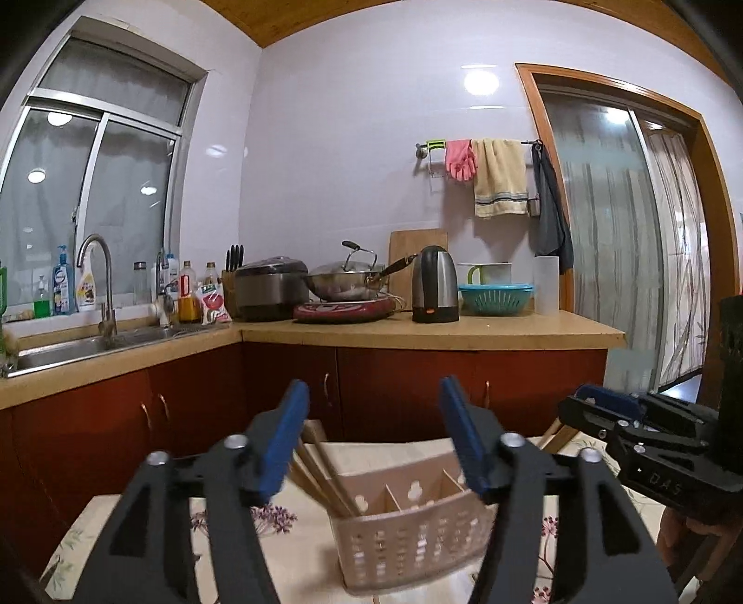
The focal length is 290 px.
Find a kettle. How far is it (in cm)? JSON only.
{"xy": [434, 273], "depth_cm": 81.4}
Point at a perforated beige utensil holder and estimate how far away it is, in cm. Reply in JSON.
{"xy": [424, 525], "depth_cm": 18.8}
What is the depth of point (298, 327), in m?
0.882
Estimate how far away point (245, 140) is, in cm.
150.7
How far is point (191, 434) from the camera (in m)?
0.637
